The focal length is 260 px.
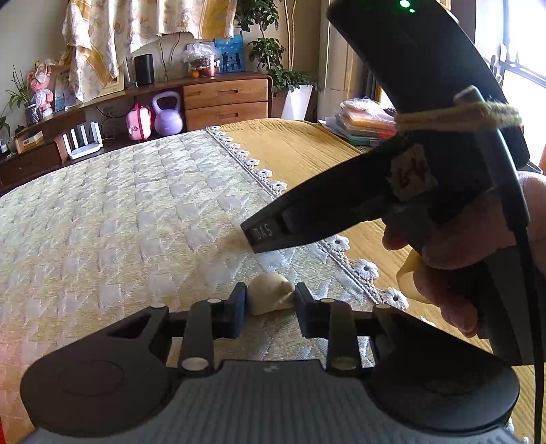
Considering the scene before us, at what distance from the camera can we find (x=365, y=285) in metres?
0.177

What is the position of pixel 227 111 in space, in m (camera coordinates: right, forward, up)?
(-0.252, 1.369, 0.679)

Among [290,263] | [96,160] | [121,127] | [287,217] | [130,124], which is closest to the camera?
[287,217]

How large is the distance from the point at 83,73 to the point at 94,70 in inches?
2.80

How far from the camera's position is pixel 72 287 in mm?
163

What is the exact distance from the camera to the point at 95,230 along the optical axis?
8.64 inches

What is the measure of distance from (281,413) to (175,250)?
0.593ft

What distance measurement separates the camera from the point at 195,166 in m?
0.322

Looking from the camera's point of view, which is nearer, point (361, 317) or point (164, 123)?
point (361, 317)

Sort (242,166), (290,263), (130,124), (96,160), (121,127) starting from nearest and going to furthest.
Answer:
(290,263), (242,166), (96,160), (130,124), (121,127)

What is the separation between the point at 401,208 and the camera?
7.7 centimetres

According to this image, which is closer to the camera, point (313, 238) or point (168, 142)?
point (313, 238)

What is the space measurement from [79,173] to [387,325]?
447 millimetres

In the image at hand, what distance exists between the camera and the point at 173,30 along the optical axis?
109.4 centimetres

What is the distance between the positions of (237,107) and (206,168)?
4.060 feet

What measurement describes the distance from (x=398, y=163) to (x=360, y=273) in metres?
0.131

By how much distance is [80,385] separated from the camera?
4.0 centimetres

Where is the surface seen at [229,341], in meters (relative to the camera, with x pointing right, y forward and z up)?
(-0.025, 0.143, -0.069)

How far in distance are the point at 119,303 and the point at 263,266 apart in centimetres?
11.4

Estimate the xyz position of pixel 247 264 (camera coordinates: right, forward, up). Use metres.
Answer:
(-0.017, 0.194, -0.028)

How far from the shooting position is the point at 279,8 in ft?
3.785

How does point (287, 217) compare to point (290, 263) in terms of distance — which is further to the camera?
point (290, 263)

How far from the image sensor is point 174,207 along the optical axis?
0.824ft
